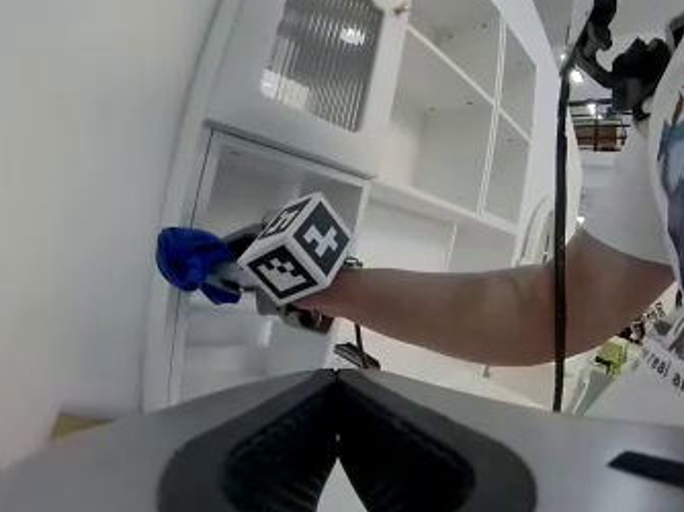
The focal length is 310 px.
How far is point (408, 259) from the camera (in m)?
0.978
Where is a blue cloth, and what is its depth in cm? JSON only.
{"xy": [189, 252], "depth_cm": 33.1}
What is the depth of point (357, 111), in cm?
49.0
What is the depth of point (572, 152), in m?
1.986
